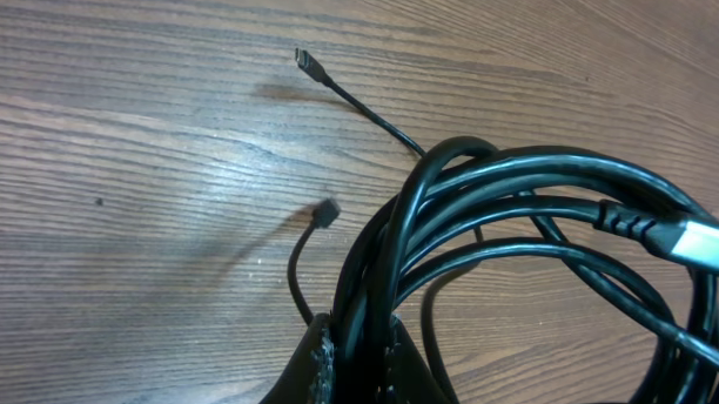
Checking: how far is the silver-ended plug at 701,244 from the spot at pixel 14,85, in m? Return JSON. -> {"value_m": 0.30}
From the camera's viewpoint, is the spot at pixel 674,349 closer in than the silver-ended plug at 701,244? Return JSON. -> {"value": false}
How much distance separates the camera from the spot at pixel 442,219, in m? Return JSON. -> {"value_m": 0.09}
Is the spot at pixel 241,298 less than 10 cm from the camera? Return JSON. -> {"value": false}
